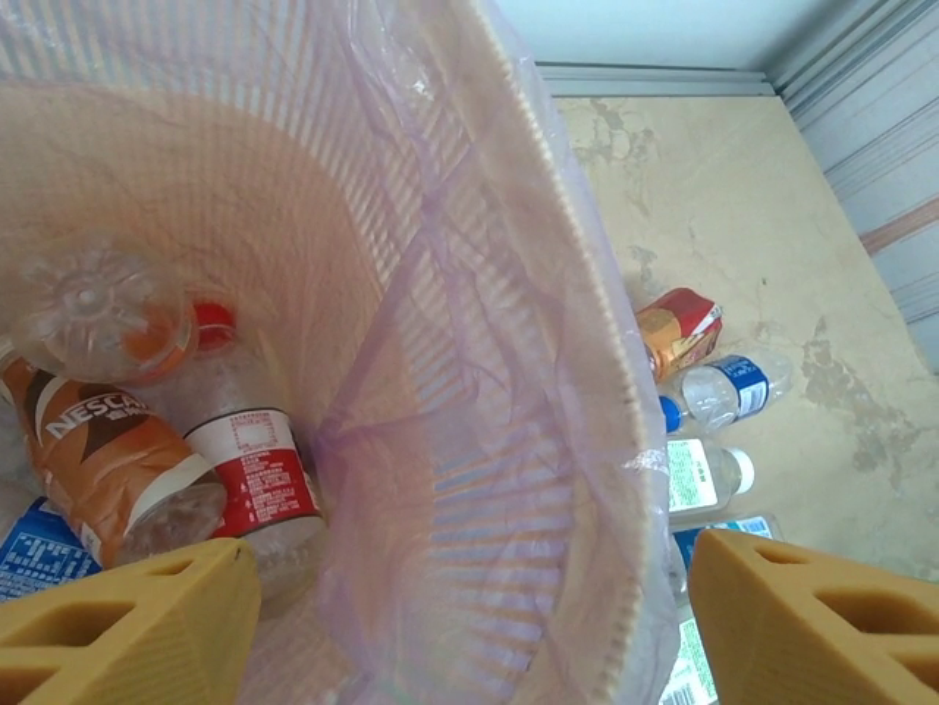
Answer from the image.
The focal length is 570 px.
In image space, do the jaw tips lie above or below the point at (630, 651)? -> Above.
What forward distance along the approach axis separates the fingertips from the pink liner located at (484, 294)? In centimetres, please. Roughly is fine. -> About 8 cm.
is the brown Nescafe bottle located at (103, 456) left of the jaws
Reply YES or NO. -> YES.
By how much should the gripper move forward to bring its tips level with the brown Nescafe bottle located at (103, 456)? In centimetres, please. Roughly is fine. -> About 14 cm.
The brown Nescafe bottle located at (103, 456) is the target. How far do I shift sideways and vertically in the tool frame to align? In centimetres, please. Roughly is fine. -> Left by 16 cm, then down by 8 cm.
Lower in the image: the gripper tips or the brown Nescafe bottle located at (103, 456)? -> The gripper tips.
